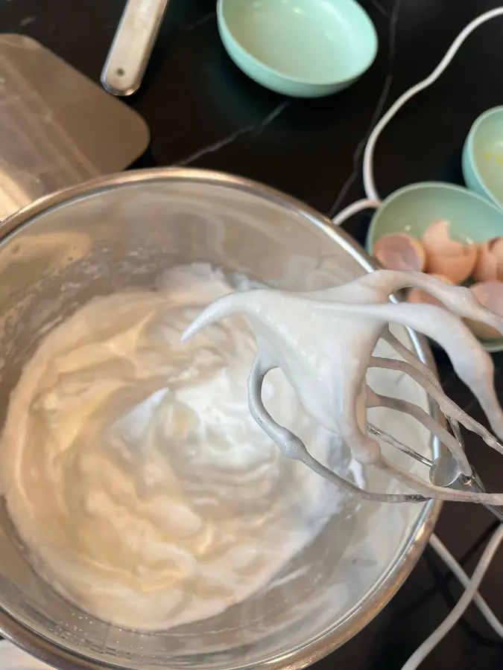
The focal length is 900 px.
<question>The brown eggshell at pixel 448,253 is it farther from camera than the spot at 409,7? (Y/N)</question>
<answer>N</answer>
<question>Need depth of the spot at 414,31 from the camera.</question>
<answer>From where the picture was taken, the spot at 414,31 is about 73.3 centimeters away.</answer>
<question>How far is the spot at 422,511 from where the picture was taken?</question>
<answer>The depth of the spot at 422,511 is 46.6 centimeters.</answer>
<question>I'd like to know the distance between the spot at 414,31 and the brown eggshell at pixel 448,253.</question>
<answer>Measured point to point, the spot at 414,31 and the brown eggshell at pixel 448,253 are 22.6 centimeters apart.</answer>
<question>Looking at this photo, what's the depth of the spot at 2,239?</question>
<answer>The z-distance from the camera to the spot at 2,239 is 47.5 centimeters.</answer>
